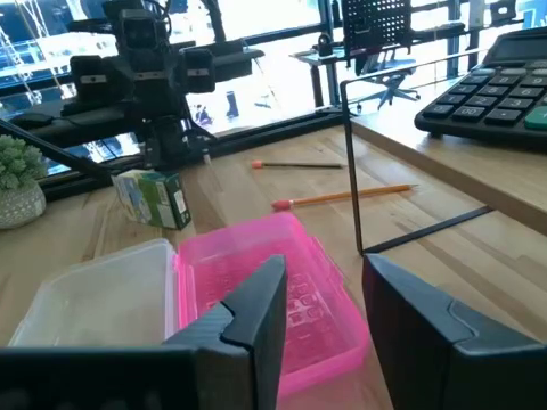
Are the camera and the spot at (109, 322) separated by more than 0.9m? no
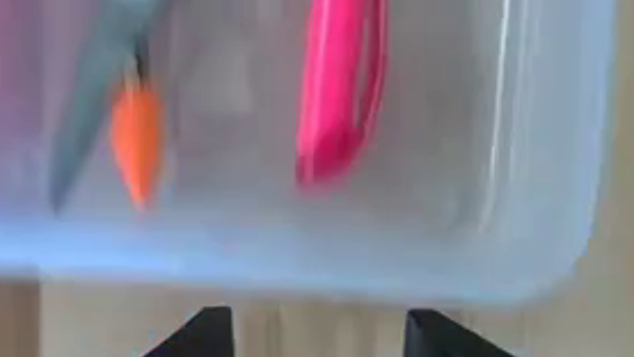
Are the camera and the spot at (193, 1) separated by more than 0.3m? no
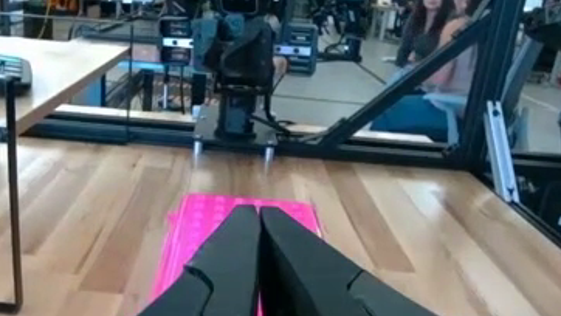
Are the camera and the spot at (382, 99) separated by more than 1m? no
